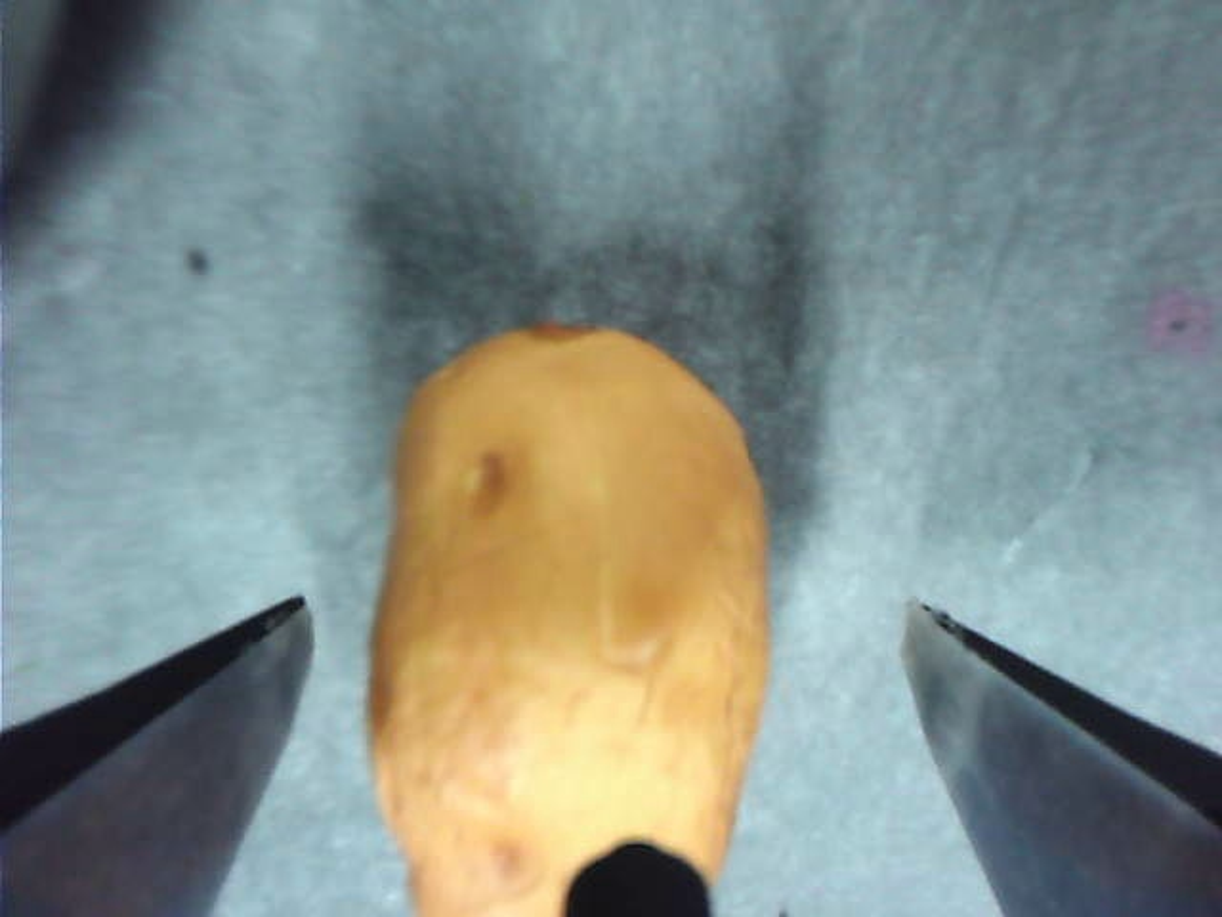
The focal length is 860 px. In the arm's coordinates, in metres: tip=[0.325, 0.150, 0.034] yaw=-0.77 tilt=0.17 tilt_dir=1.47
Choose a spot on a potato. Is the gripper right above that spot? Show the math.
Potato: at (568, 612)
Going straight down, the gripper lands at: (625, 622)
Error right in the picture ≈ -0.004 m
Error up in the picture ≈ 0.016 m
Picture right, in the arm's axes = (cos(yaw), sin(yaw)) = (cos(-0.77), sin(-0.77)) = (0.718, -0.696)
Picture up, in the arm's axes = (-sin(yaw), cos(yaw)) = (0.696, 0.718)
Move = error right × picture right + error up × picture up = -0.004 × (0.718, -0.696) + 0.016 × (0.696, 0.718) = (0.008, 0.014) m
Goal = tip + move = (0.325, 0.150) + (0.008, 0.014) = (0.333, 0.164) m
Distance to move = √(0.008² + 0.014²) = 0.016 m
Lined up (within 0.02 m)? 0.016 < 0.02, so yes
